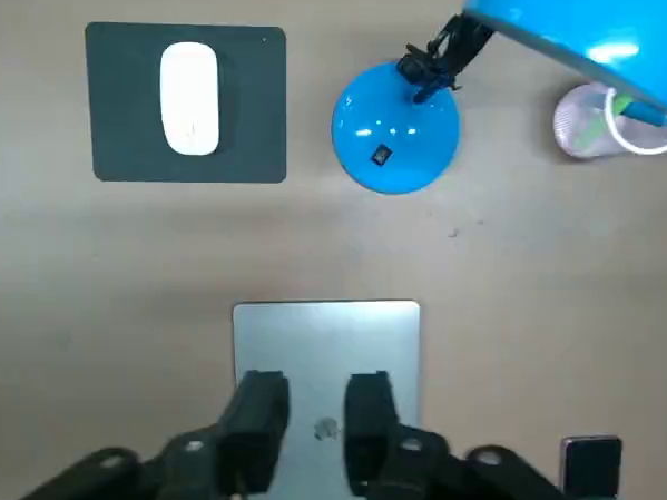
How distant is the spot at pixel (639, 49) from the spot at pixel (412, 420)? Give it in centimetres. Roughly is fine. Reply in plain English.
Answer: That's roughly 45 centimetres.
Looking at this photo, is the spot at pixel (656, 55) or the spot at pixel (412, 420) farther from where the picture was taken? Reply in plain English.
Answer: Looks like the spot at pixel (412, 420).
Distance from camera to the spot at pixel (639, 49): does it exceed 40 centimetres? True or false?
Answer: False.
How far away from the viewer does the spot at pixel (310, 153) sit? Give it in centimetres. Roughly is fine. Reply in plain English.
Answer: I'd estimate 47 centimetres.
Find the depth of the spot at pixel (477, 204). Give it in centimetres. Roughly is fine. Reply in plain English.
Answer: 48 centimetres or so.
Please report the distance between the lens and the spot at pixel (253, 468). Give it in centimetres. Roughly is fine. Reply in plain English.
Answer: Maybe 11 centimetres.
